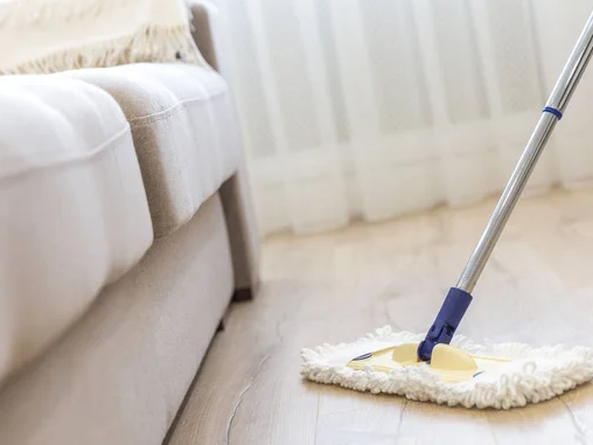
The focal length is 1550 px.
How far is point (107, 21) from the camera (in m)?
2.857
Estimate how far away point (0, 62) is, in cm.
284.4
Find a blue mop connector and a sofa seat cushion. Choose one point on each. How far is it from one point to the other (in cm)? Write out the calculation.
Blue mop connector: pixel (445, 322), depth ≈ 225.8 cm
Sofa seat cushion: pixel (174, 132), depth ≈ 213.9 cm
Gap across the image ≈ 46.9 cm
Depth gap = 225.8 - 213.9 = 11.9 cm
Total distance = √(gap across the image² + depth gap²) = √(46.9² + 11.9²) = 48.4 cm
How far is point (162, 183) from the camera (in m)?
2.042
